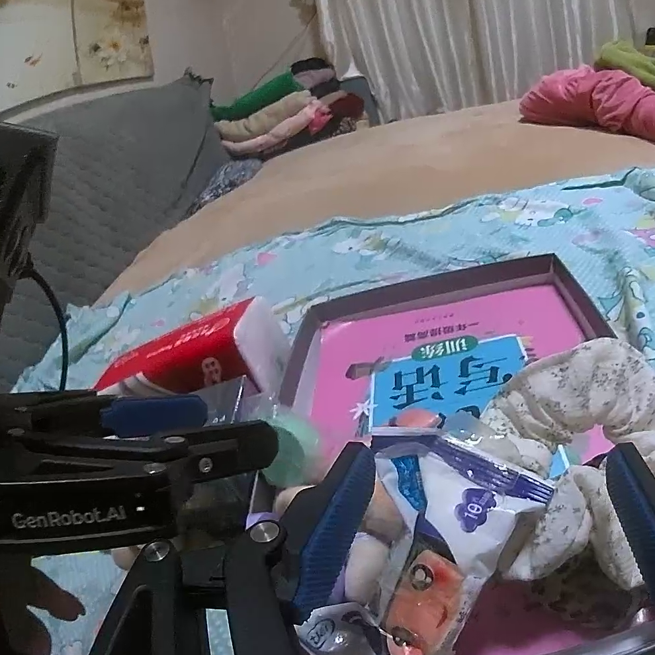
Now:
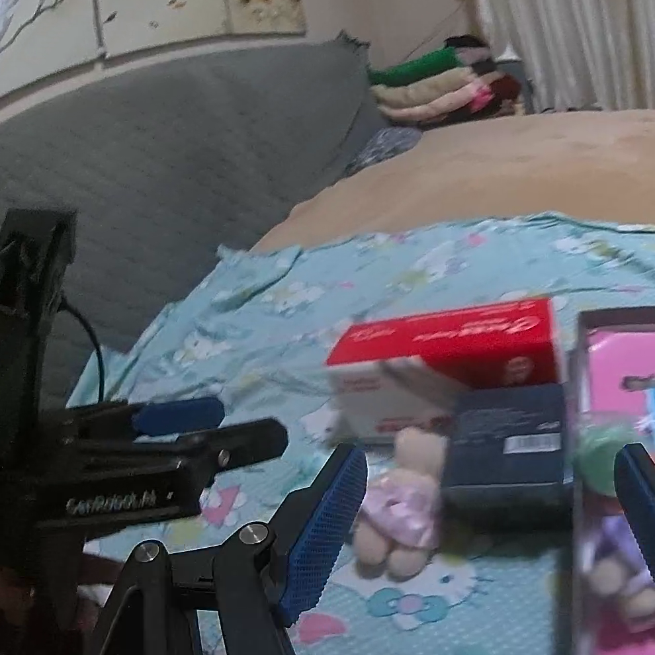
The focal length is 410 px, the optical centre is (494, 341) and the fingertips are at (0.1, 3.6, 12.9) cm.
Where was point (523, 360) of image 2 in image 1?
[213, 360]
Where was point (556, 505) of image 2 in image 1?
[238, 500]
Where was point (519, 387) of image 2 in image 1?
[208, 387]
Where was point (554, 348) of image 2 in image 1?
[237, 342]
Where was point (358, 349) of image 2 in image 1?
[114, 374]
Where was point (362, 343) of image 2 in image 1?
[118, 369]
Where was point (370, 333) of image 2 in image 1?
[125, 359]
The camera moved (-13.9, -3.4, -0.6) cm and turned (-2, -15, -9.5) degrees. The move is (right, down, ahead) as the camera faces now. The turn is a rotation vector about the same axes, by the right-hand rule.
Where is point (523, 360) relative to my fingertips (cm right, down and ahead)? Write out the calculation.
Match in image 1: (213, 360)
Lens distortion: too large to triangulate
Estimated depth ~ 27.0 cm
Right of the camera = (x - centre x) * depth / focal length = (523 - 494) * 27.0 / 410 = 1.9 cm
Down from the camera = (y - centre y) * depth / focal length = (360 - 341) * 27.0 / 410 = 1.3 cm
From the fingertips = (right, down, depth) - fingertips = (1.9, 1.3, 27.0) - (0.1, 3.6, 12.9) = (1.8, -2.3, 14.1) cm
Between the fingers? no
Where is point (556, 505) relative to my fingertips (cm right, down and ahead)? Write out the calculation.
Match in image 1: (238, 500)
Lens distortion: too large to triangulate
Estimated depth ~ 22.4 cm
Right of the camera ~ 3.6 cm
Down from the camera ~ 9.6 cm
From the fingertips = (right, down, depth) - fingertips = (3.6, 9.6, 22.4) - (0.1, 3.6, 12.9) = (3.5, 6.0, 9.5) cm
Between the fingers? no
